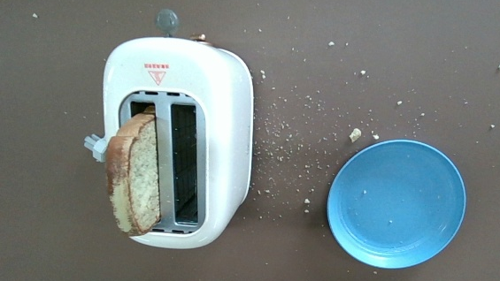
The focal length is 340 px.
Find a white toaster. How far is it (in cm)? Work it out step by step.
Pixel: (220, 110)
Edges: (166, 247), (171, 37)
Span in the image = √((171 − 166)² + (247 − 37)²) = 210 px
True span ≈ 21.6 cm
Distance = focal length × true span / span in the image = 340 × 21.6 / 210 = 35.0 cm
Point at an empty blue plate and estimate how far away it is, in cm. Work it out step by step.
Pixel: (397, 202)
Edges: (326, 204), (465, 204)
Span in the image = 465 − 326 = 139 px
True span ≈ 19.8 cm
Distance = focal length × true span / span in the image = 340 × 19.8 / 139 = 48.4 cm
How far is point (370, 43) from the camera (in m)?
0.458
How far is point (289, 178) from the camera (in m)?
0.514
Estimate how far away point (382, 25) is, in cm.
45.1
